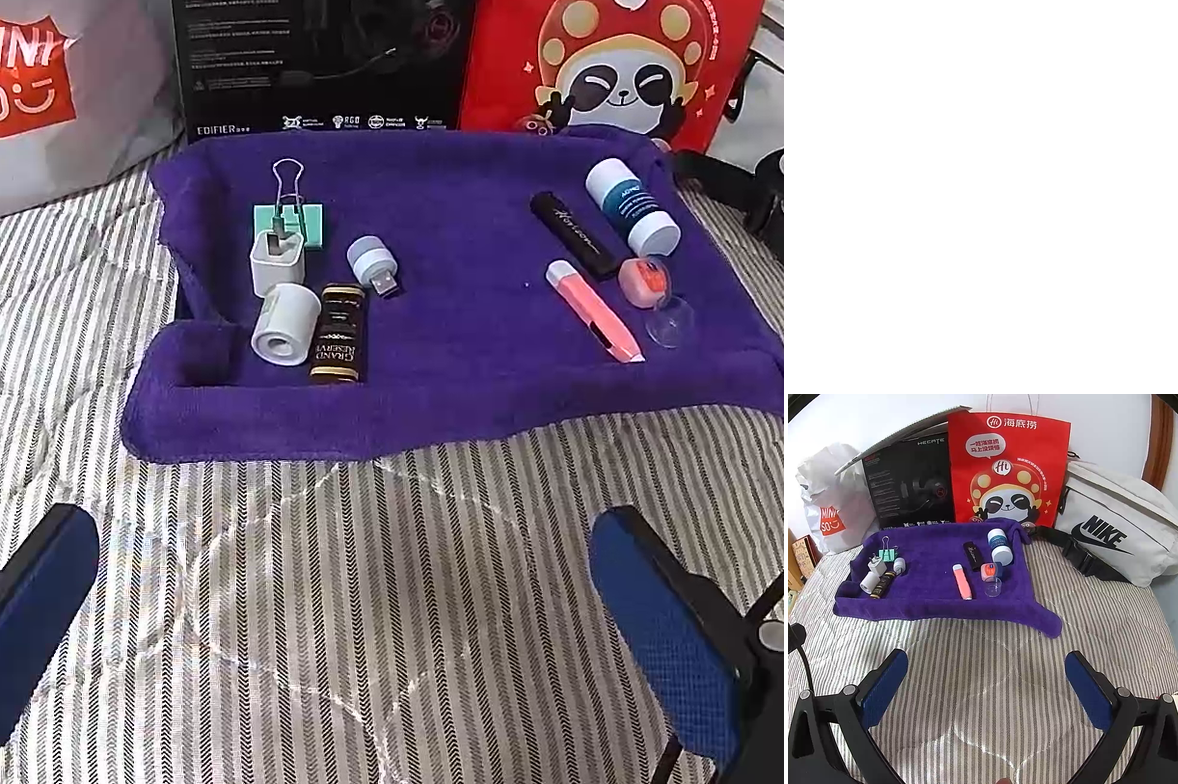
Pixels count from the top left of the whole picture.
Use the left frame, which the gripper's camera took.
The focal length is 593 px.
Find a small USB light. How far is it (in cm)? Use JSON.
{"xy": [374, 265], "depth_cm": 32.1}
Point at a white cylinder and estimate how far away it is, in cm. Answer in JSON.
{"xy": [284, 325], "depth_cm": 28.5}
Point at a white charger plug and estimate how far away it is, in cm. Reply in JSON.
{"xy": [278, 262], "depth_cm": 30.8}
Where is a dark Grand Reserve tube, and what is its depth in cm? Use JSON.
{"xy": [338, 338], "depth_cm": 29.8}
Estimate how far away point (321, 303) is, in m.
0.32
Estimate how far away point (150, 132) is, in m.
0.40
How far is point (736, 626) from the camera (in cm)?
6.6
